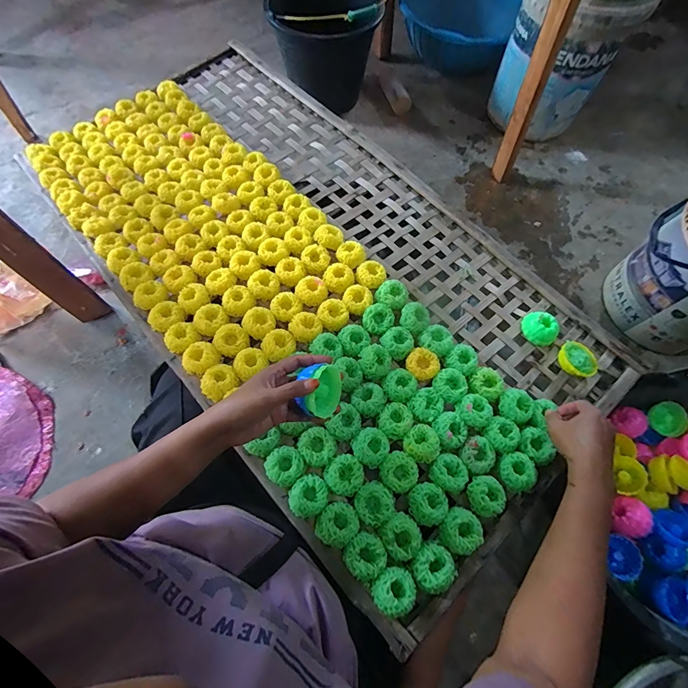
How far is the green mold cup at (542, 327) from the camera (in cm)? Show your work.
Edges: (520, 329), (560, 329)
True span ≈ 6.8 cm
Span in the image = 560 - 520 = 40 px
Focal length ≈ 360 px
Distance = focal length · true span / span in the image = 360 · 6.8 / 40 = 61.2 cm
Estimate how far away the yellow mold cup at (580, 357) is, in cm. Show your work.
Edges: (557, 361), (597, 361)
True span ≈ 6.7 cm
Span in the image = 597 - 557 = 40 px
Distance = focal length · true span / span in the image = 360 · 6.7 / 40 = 60.3 cm
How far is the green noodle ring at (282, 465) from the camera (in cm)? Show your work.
Edges: (298, 450), (269, 480)
True span ≈ 5.5 cm
Span in the image = √((298 - 269)² + (480 - 450)²) = 42 px
Distance = focal length · true span / span in the image = 360 · 5.5 / 42 = 47.1 cm
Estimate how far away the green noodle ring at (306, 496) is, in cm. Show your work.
Edges: (308, 473), (308, 519)
True span ≈ 5.9 cm
Span in the image = 519 - 473 = 46 px
Distance = focal length · true span / span in the image = 360 · 5.9 / 46 = 46.2 cm
